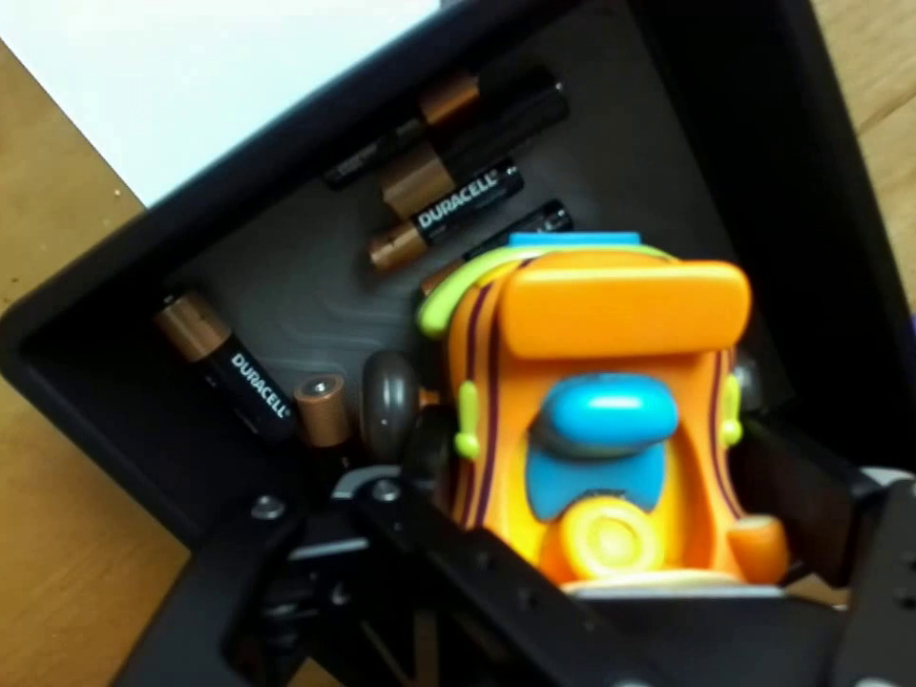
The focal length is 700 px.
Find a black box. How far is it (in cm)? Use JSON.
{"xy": [699, 156], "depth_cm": 18.6}
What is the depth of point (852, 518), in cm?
12.4
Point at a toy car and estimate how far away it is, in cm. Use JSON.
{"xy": [590, 325], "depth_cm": 13.1}
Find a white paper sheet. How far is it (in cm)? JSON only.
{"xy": [170, 74], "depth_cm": 16.4}
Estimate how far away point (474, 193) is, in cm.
17.0
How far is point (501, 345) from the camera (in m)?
0.14
